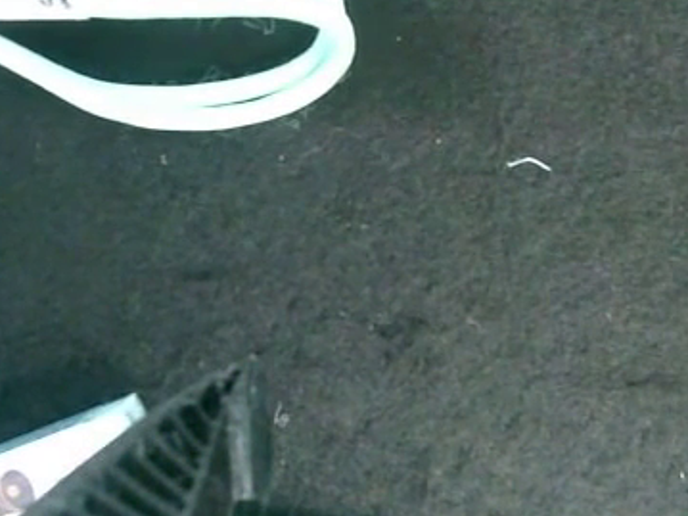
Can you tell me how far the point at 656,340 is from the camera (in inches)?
7.87

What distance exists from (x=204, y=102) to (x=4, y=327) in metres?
0.070

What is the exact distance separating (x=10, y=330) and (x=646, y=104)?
15.4 centimetres

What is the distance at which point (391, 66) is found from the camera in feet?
0.638

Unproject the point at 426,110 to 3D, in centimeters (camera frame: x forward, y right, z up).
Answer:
(19.5, 1.9, 3.3)

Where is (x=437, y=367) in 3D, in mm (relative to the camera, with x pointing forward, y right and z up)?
(201, 22, -25)

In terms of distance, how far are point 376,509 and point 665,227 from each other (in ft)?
0.306

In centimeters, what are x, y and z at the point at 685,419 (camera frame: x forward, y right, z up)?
(20.1, 7.9, -3.7)

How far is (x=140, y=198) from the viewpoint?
197 mm

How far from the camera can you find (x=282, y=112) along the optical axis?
190mm

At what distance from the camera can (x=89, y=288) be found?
19.9 centimetres

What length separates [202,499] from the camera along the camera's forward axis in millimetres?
107

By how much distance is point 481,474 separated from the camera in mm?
203

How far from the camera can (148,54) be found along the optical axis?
7.65 inches

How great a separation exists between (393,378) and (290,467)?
1.27 inches

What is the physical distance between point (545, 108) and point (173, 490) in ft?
0.420

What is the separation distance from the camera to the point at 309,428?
202 mm

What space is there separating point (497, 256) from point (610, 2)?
61mm
